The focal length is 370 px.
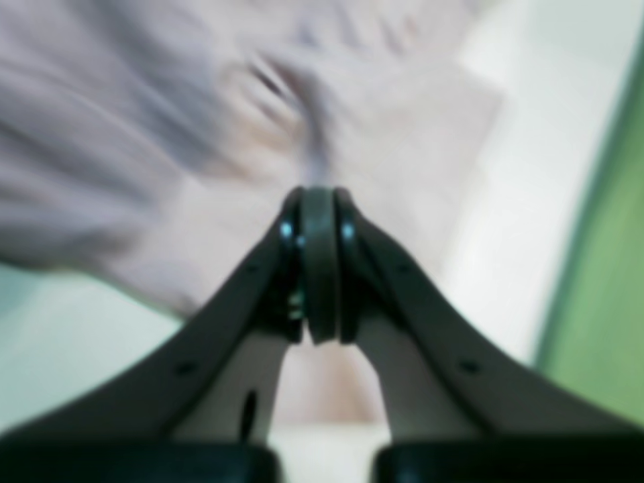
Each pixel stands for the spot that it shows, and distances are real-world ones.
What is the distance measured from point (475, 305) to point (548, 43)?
18.9cm

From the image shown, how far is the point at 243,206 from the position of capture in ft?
0.595

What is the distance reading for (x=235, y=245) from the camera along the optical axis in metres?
0.180

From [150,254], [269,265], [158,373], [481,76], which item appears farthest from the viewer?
[481,76]

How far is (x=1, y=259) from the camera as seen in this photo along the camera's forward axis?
14.8cm

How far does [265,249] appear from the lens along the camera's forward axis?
0.306 ft

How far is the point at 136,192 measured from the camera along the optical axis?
16.3 cm

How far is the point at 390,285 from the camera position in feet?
0.258

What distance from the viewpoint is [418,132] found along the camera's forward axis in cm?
21.5

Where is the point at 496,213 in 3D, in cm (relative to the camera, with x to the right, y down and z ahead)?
(11.5, -1.8, 24.0)

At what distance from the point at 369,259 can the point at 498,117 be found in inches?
7.89

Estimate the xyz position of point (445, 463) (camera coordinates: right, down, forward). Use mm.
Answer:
(13, 23, 37)

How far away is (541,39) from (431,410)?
0.933 feet

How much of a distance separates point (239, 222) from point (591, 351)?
0.905 ft

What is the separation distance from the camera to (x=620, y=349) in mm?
283

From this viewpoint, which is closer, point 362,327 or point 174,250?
point 362,327

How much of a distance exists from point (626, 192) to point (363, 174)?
0.762ft

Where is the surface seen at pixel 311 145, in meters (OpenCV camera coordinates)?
(-0.005, -0.050, 0.191)

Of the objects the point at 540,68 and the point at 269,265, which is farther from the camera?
the point at 540,68

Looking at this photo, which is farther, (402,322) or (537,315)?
(537,315)

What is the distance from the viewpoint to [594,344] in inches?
10.71

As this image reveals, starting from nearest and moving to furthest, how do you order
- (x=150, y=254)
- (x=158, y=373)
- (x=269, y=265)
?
1. (x=158, y=373)
2. (x=269, y=265)
3. (x=150, y=254)

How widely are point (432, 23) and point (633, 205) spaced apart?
8.67 inches
